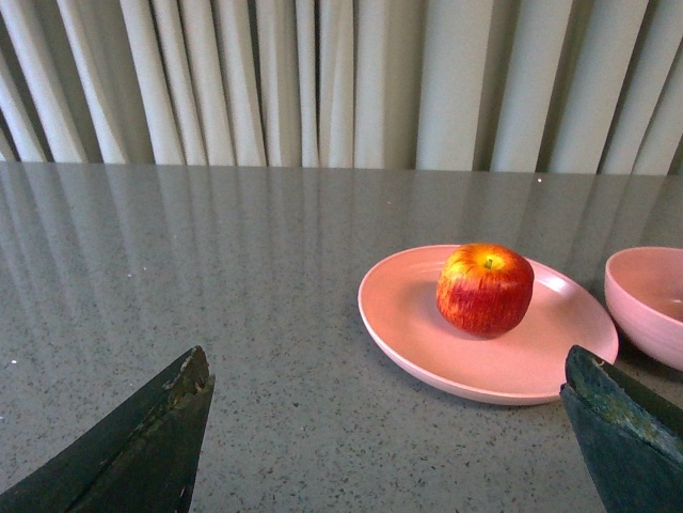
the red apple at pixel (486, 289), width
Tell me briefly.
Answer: Around 6.6 centimetres across.
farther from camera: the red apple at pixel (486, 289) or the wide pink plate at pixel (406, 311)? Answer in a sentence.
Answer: The wide pink plate sits farther back.
